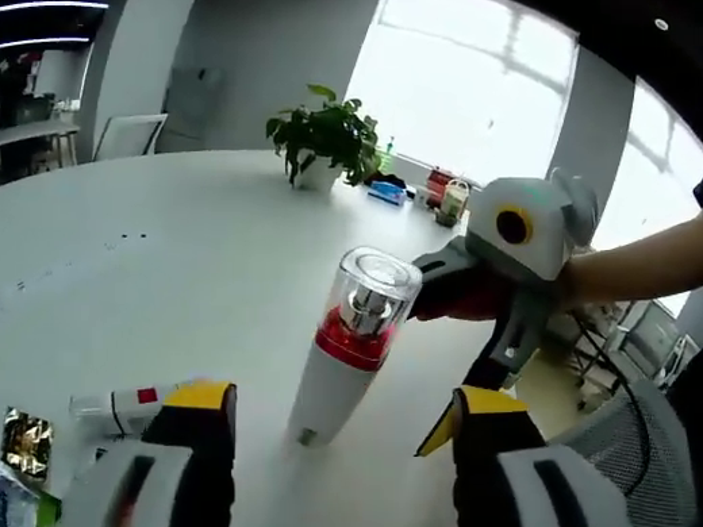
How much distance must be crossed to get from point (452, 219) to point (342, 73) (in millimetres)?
1865

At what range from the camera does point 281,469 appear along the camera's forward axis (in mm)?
170

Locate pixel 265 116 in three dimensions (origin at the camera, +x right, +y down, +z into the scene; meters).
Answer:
(-0.819, -1.408, 2.392)

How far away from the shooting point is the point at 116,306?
0.237 meters

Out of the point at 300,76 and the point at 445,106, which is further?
the point at 300,76

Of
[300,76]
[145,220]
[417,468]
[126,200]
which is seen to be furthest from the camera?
[300,76]

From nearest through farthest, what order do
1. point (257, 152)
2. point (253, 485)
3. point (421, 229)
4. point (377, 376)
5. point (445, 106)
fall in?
point (253, 485) → point (377, 376) → point (421, 229) → point (257, 152) → point (445, 106)

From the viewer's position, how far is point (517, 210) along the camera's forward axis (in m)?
0.148

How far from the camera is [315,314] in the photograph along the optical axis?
35.7 centimetres

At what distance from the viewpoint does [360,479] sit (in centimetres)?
18.0

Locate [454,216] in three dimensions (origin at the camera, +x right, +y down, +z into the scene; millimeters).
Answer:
(394, -177, 1027)

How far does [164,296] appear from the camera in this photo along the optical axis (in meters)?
0.283

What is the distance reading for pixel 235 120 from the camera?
2.477 metres

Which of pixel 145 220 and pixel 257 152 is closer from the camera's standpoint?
pixel 145 220

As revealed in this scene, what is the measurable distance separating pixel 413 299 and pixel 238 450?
6.89 inches

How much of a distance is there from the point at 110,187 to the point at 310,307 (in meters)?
0.576

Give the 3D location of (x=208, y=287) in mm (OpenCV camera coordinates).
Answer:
(-181, 30, 330)

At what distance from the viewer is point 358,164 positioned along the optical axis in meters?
0.842

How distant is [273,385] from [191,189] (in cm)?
55.8

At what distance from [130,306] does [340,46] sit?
263.4 cm

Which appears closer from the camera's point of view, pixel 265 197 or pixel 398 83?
pixel 265 197

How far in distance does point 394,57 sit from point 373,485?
2.647 metres

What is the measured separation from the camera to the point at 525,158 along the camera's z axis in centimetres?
189.1
